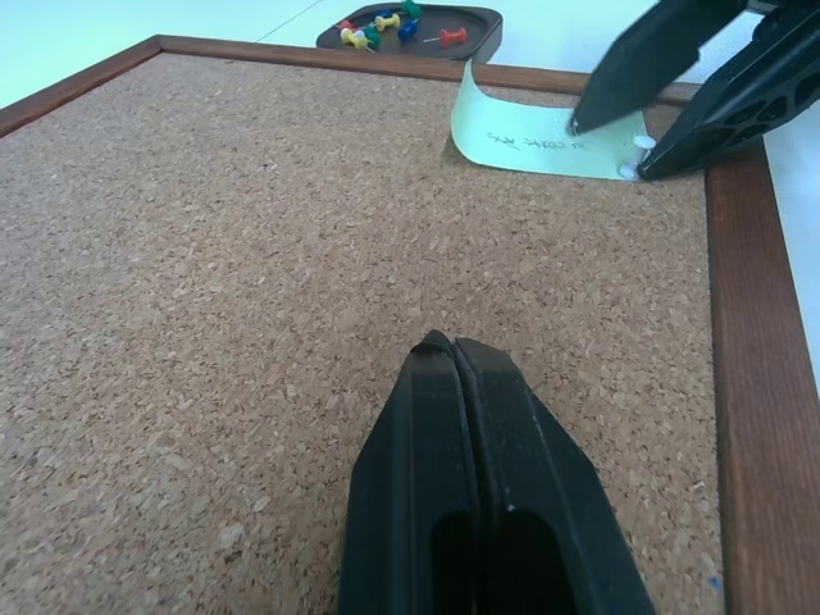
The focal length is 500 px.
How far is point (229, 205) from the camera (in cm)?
15.6
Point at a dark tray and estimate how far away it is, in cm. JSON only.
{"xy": [482, 22], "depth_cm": 27.8}
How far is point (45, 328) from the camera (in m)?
0.122
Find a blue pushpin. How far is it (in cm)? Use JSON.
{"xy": [408, 31], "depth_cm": 26.4}
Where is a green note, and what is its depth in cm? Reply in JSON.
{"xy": [496, 133], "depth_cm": 18.1}
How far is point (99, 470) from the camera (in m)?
0.095
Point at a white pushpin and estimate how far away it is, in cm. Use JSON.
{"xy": [645, 144], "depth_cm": 16.9}
